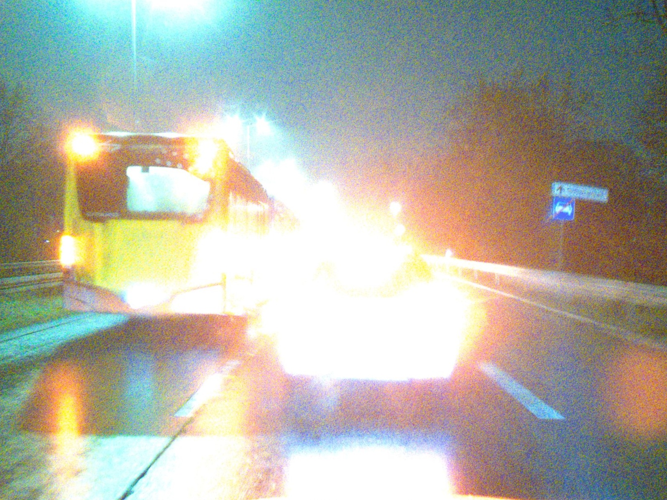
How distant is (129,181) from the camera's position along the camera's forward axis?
10.5m

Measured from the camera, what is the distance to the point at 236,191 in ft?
34.7

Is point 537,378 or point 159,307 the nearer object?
point 537,378

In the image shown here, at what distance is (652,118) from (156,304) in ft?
78.3

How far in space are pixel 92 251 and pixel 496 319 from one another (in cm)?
830

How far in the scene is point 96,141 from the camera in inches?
419

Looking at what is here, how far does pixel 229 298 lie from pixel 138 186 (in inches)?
83.9

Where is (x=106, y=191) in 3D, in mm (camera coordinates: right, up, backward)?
(-3463, 852, -10519)

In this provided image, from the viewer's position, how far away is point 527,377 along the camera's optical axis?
7979 mm

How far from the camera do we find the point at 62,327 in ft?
39.9

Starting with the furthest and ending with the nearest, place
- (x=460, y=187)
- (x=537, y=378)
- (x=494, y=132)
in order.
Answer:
1. (x=460, y=187)
2. (x=494, y=132)
3. (x=537, y=378)

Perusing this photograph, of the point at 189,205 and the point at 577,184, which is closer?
the point at 189,205

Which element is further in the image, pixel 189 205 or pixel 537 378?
pixel 189 205

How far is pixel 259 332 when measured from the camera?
11.8 m

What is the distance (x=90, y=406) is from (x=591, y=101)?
2736 cm

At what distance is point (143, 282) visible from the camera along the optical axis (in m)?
10.5

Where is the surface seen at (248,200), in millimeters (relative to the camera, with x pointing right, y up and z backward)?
(-1605, 903, -12954)

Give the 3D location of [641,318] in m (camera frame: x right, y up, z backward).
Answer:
(6.49, -1.38, -14.07)

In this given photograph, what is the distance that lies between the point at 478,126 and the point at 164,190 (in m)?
25.5

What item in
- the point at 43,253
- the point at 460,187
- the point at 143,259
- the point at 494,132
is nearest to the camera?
the point at 143,259

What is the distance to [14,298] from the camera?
573 inches

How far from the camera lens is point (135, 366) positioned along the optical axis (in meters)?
8.55

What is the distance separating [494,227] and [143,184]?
34348 millimetres
